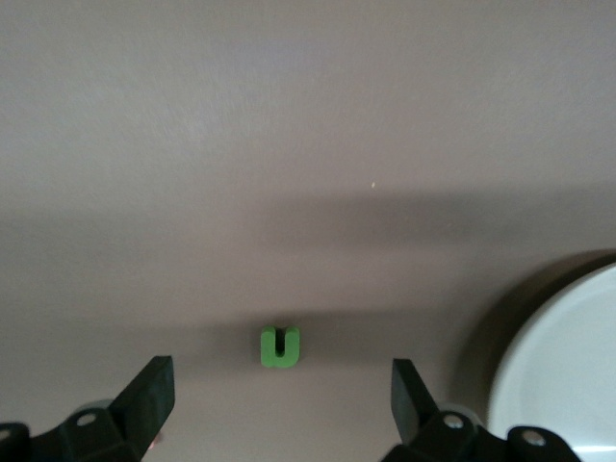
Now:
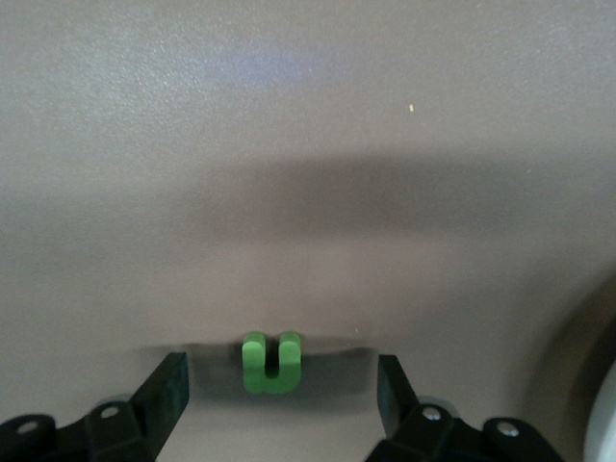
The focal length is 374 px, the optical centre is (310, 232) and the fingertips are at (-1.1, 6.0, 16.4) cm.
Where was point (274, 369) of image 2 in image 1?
[282, 351]
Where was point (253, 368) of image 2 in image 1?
[267, 349]
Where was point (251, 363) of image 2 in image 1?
[266, 345]
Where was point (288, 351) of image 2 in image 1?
[291, 339]
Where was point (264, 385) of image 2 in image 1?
[274, 361]
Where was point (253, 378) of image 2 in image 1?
[267, 356]
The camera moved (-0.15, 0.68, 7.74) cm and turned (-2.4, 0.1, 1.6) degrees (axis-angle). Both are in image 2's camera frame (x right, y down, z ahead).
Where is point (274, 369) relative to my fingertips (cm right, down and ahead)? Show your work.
Same point in image 1: (282, 351)
Lens distortion: small
Without the rotation = (282, 351) rotated by (2.4, -0.1, -1.6) degrees = (285, 335)
Shift in y = 335 - 369 = -34 px
Pixels from centre = 335 - 232 = 103 px
Depth = (focal length * move down - pixels from centre * move ahead) / shift = (374 * 0.68 - 103 * 7.74) / (-34) = (254.32 - 797.22) / (-34) = -542.9 / (-34) = 16.0 cm
Right of the camera = (x - centre x) * depth / focal length = (274 - 310) * 16.0 / 374 = -1.5 cm
Down from the camera = (y - centre y) * depth / focal length = (369 - 232) * 16.0 / 374 = 5.9 cm
Offset = (right, down, depth) - fingertips = (-1.5, 5.9, 16.0) - (-1.1, 6.0, 16.4) = (-0.4, -0.1, -0.4) cm
Between the fingers? yes
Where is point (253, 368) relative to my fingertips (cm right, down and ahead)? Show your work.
Same point in image 1: (267, 349)
Lens distortion: small
Without the rotation = (267, 349) rotated by (2.4, -0.1, -1.6) degrees = (270, 333)
Shift in y = 333 - 368 = -35 px
Pixels from centre = 333 - 232 = 101 px
Depth = (focal length * move down - pixels from centre * move ahead) / shift = (374 * 0.68 - 101 * 7.74) / (-35) = (254.32 - 781.74) / (-35) = -527.42 / (-35) = 15.1 cm
Right of the camera = (x - centre x) * depth / focal length = (253 - 310) * 15.1 / 374 = -2.3 cm
Down from the camera = (y - centre y) * depth / focal length = (368 - 232) * 15.1 / 374 = 5.5 cm
Offset = (right, down, depth) - fingertips = (-2.3, 5.5, 15.1) - (-1.1, 6.0, 16.4) = (-1.2, -0.5, -1.3) cm
Between the fingers? yes
